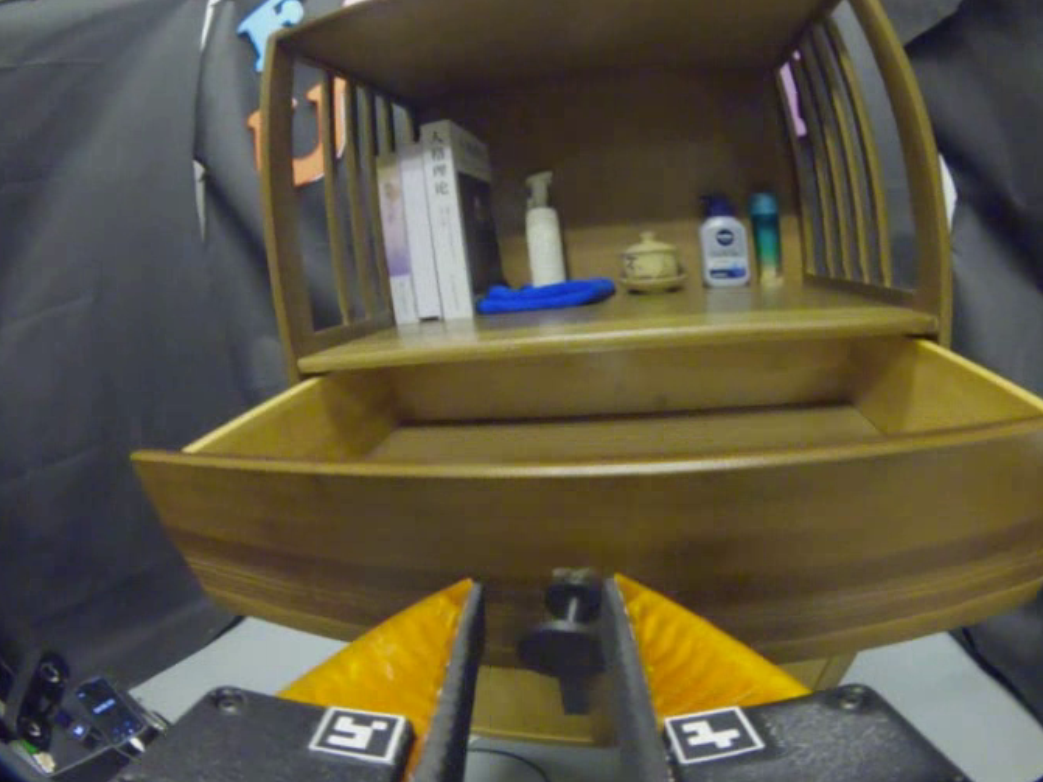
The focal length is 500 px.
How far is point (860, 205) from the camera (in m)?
0.417
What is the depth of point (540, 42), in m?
0.446
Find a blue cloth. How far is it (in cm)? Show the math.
Pixel: (577, 291)
Edges: (478, 301), (615, 290)
Apparent span = √((615 − 478)² + (301 − 290)²) = 137 px
Physical span ≈ 16.1 cm
Distance = focal length × physical span / apparent span = 500 × 16.1 / 137 = 58.8 cm
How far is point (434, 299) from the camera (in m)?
0.561
